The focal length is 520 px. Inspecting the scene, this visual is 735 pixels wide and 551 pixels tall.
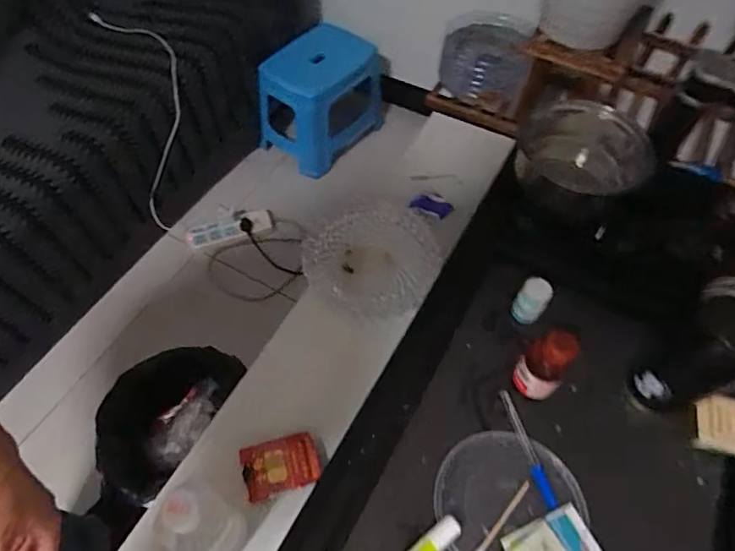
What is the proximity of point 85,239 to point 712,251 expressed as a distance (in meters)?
1.165

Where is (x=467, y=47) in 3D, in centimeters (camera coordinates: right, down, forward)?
(24.1, -55.9, 128.6)

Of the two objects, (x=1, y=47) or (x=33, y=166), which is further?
(x=1, y=47)

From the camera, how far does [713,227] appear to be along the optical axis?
2.314 ft

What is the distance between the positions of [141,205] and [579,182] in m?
0.990

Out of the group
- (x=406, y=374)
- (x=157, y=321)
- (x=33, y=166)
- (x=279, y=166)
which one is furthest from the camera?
(x=279, y=166)

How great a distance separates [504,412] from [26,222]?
0.966 metres

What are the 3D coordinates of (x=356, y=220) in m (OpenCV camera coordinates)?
(-0.017, -0.079, 0.736)

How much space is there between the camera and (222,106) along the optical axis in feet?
4.603

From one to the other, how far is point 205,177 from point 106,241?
387 millimetres

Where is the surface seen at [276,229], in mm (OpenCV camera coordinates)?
(-246, -124, 1372)

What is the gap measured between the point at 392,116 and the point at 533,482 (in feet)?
4.211

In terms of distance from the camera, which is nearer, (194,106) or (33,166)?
(33,166)

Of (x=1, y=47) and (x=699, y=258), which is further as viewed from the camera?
(x=1, y=47)

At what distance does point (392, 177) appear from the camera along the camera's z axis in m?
1.388

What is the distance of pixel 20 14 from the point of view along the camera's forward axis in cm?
123.3

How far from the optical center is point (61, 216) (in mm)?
1047

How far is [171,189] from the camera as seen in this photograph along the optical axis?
143.6 cm

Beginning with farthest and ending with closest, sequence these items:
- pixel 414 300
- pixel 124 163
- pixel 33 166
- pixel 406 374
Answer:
pixel 124 163 > pixel 33 166 > pixel 414 300 > pixel 406 374

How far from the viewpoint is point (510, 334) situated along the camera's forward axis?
24.86 inches

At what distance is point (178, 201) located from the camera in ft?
4.781

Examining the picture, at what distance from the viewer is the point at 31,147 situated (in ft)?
3.374

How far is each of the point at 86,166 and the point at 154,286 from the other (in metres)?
0.348
